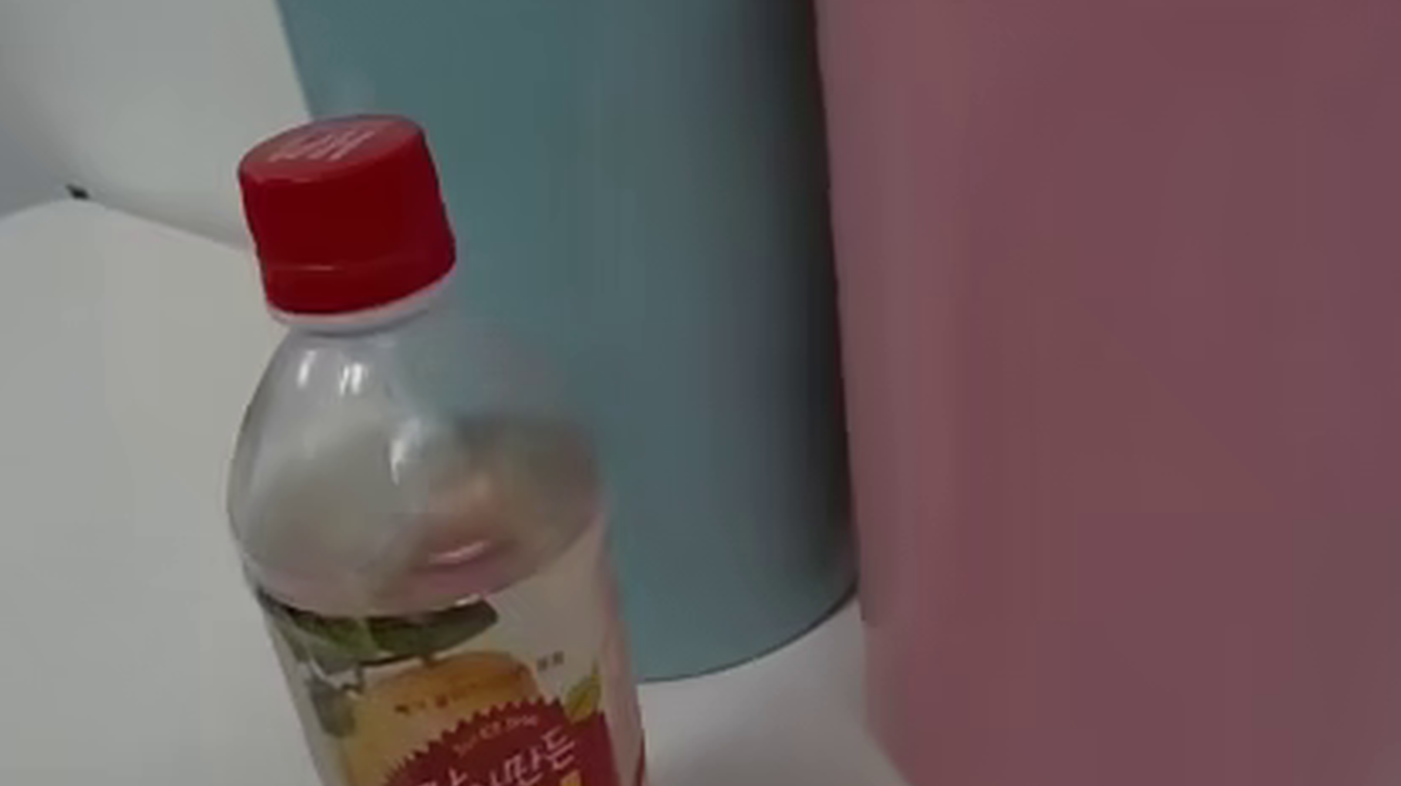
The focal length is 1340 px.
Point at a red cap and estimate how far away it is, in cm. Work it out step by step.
Location: (335, 217)
Edge pixels: (254, 237), (438, 191)
Size in pixels = √((438 − 254)² + (237 − 191)²) = 190 px
True size ≈ 2.9 cm
Distance = focal length × true size / size in pixels = 1340 × 2.9 / 190 = 20.5 cm
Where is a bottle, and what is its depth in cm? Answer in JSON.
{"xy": [430, 561], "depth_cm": 21.4}
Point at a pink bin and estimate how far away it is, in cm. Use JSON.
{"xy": [1115, 156], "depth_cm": 21.8}
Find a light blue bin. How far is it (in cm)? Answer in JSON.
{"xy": [616, 75], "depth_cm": 29.6}
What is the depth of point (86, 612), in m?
0.48
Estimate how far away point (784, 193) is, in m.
0.33
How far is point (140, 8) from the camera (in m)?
0.72
